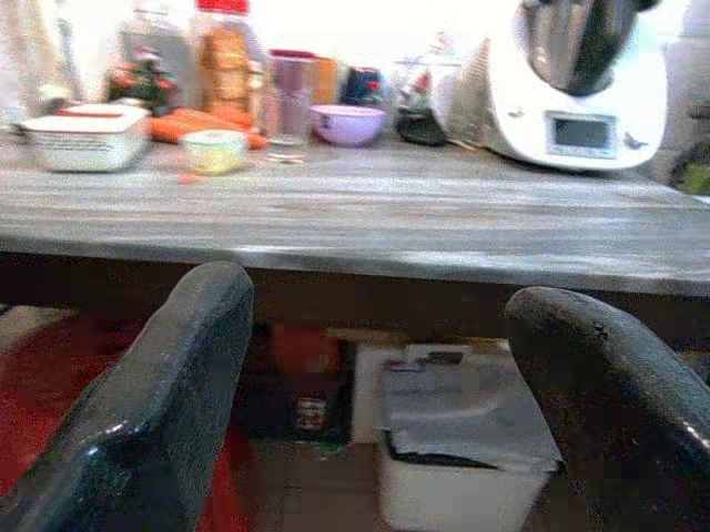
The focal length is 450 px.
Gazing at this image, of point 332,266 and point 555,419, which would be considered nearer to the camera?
point 555,419

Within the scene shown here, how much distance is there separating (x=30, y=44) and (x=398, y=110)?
0.74 m

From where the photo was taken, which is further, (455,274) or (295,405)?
(295,405)

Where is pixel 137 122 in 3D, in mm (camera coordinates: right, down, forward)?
(-306, -193, 615)

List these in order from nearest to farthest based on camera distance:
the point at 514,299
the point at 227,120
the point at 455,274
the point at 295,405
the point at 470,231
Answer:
the point at 514,299, the point at 455,274, the point at 470,231, the point at 227,120, the point at 295,405

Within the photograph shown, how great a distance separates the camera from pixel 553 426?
0.09m

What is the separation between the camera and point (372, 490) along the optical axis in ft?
3.21

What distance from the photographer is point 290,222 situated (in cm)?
43.6

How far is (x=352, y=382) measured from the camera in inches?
39.98

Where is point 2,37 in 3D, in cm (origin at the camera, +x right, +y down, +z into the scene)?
(-69.5, -43.9, 87.6)

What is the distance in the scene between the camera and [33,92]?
930 millimetres

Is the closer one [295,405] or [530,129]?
[530,129]

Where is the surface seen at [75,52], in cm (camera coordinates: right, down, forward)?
(-59.5, -44.1, 93.9)

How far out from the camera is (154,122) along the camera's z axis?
0.74m

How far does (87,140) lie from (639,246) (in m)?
0.62

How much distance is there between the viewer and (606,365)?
0.229ft

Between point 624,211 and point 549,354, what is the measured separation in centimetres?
55.8

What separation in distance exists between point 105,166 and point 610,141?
0.74m

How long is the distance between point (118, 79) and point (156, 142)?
0.16 meters

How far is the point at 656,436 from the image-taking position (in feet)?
0.20

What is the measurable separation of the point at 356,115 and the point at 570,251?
48.2 centimetres

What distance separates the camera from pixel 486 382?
2.996 feet

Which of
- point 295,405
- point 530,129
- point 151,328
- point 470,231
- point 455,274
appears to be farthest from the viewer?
point 295,405
